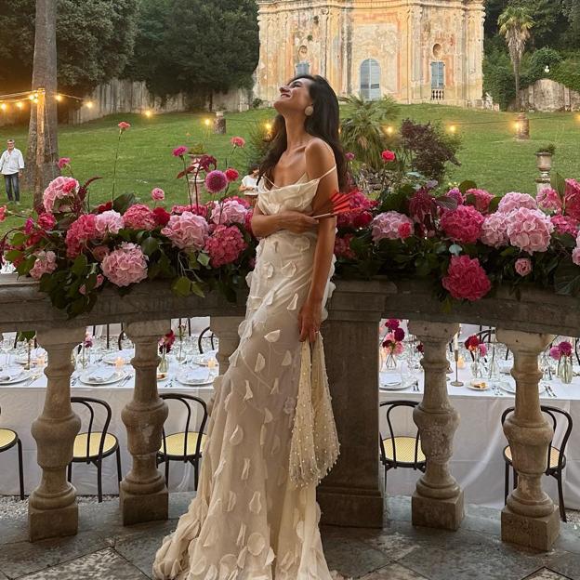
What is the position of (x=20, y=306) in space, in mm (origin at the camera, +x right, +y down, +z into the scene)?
(-894, 54, 2270)

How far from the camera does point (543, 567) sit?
7.28ft

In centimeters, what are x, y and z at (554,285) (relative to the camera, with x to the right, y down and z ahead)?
(84, -1, 216)

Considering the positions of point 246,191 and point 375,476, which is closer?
point 375,476

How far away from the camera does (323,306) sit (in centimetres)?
210

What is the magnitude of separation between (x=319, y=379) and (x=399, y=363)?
312 cm

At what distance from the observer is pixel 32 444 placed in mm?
4609

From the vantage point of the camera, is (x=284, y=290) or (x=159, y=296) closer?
(x=284, y=290)

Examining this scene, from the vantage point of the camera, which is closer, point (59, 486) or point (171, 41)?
point (59, 486)

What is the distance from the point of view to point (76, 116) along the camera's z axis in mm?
29859

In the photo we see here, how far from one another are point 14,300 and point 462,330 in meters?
5.40

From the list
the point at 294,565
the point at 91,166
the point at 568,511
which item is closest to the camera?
the point at 294,565

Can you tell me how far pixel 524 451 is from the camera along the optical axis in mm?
2385

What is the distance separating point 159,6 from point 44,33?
19.0 m

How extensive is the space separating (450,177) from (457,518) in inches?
799

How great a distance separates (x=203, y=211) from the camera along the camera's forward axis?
2.56 metres

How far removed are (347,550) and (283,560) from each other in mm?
364

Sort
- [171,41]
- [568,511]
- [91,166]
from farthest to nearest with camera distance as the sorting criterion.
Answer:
[171,41] > [91,166] > [568,511]

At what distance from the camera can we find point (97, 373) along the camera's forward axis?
16.2ft

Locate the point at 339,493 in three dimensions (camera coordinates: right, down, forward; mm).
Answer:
(185, 757, 2547)

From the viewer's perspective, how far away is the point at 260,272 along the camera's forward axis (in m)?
2.12

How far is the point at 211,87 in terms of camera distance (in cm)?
3569

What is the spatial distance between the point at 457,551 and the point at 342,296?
958mm
